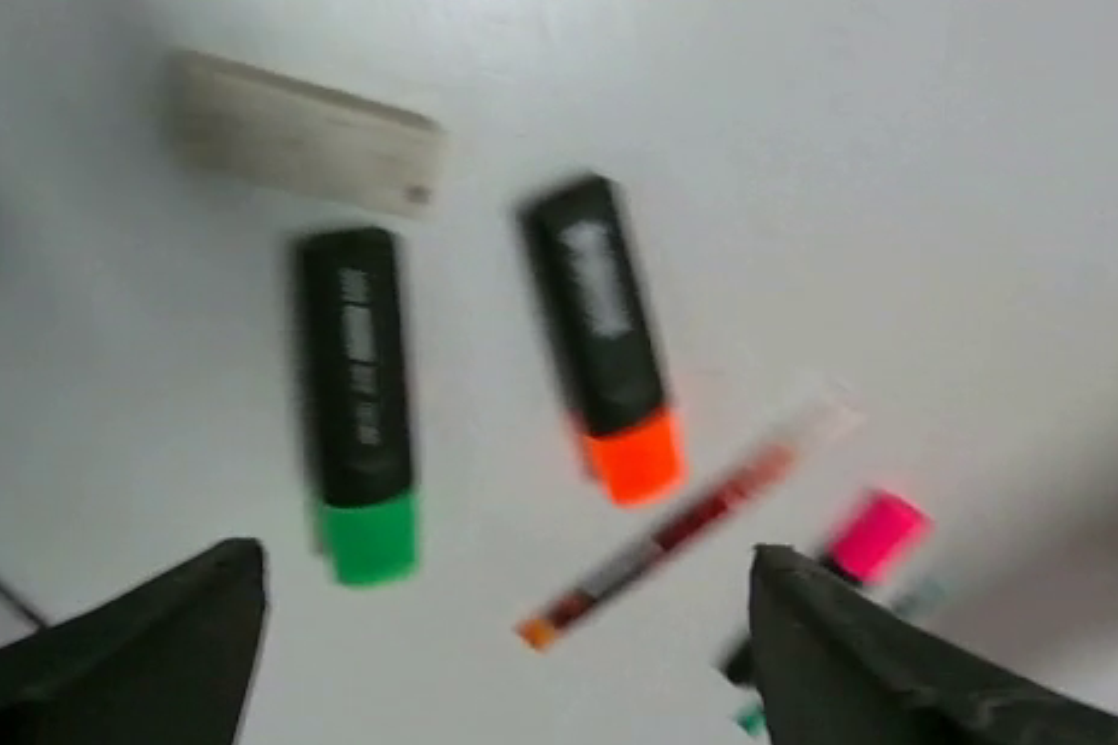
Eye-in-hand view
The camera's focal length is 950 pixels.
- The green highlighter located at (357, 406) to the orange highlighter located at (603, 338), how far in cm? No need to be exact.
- 7 centimeters
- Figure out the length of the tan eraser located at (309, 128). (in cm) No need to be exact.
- 6 centimeters
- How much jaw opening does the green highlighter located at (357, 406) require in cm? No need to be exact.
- 3 centimeters
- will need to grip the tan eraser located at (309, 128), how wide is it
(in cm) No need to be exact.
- 2 centimeters
